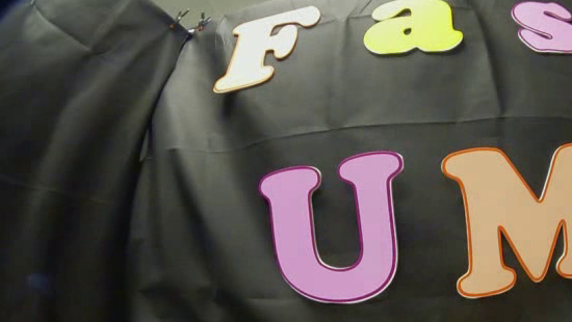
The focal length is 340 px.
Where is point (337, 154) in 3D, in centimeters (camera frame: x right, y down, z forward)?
(11.0, -1.6, 71.5)

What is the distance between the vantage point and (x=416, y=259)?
566mm

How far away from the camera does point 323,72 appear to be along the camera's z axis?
831 millimetres

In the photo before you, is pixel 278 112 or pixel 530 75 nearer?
pixel 530 75

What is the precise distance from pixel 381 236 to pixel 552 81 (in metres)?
0.57

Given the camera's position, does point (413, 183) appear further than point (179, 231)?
No

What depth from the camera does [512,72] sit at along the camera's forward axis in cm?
61.6

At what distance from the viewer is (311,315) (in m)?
0.64

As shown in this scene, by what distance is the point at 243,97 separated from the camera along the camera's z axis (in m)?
0.92

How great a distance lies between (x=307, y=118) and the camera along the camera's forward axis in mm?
792

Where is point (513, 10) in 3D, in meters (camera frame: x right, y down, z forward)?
(0.538, -0.523, 0.682)

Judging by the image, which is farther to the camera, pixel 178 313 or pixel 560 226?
pixel 178 313

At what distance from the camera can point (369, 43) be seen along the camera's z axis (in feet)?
2.63

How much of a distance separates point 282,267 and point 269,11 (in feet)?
3.03

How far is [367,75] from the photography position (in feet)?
2.52

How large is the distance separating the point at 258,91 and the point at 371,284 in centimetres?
62.9

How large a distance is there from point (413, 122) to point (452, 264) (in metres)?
0.35

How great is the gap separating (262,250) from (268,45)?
670 mm

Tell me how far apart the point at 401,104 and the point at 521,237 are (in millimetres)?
408

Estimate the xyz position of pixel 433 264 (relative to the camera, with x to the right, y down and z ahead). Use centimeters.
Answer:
(27.2, 21.9, 54.9)

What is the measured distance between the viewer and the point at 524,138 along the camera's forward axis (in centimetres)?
54.8

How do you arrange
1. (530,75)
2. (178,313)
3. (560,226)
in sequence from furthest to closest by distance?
(178,313) > (530,75) > (560,226)

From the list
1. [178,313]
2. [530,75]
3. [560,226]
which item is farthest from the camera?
[178,313]
